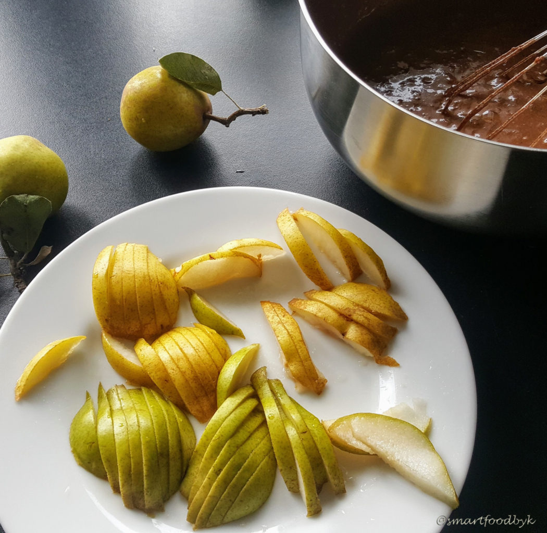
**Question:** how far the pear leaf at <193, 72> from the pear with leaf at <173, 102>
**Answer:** 24 mm

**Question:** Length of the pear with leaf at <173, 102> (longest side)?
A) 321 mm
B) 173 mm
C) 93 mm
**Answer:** C) 93 mm

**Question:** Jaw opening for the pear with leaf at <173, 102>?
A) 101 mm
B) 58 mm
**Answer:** B) 58 mm

